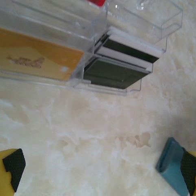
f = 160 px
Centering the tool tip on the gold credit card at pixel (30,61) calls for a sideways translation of 7.2 cm left.
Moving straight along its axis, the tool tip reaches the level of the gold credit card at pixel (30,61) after 9.1 cm.
